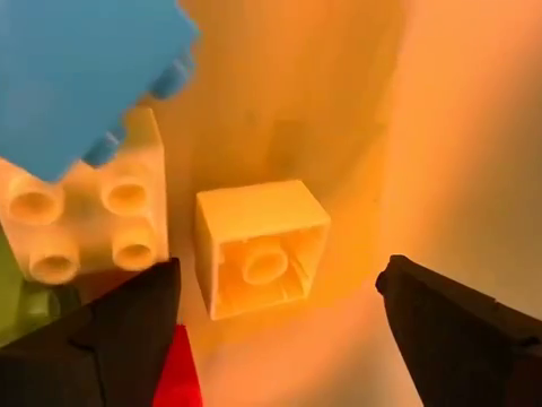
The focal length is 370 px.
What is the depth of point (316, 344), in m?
0.19
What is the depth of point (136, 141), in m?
0.07
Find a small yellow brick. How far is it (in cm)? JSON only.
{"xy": [261, 249], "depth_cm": 9.8}
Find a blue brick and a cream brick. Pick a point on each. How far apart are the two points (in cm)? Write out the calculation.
Blue brick: at (52, 78), depth ~ 4.7 cm
Cream brick: at (76, 215), depth ~ 7.3 cm
Gap in the image plane ~ 2.0 cm
Depth gap = 7.3 - 4.7 = 2.6 cm
Distance = sqrt(gap in the image plane**2 + depth gap**2) = sqrt(2.0**2 + 2.6**2) = 3.3 cm
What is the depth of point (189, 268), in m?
0.12
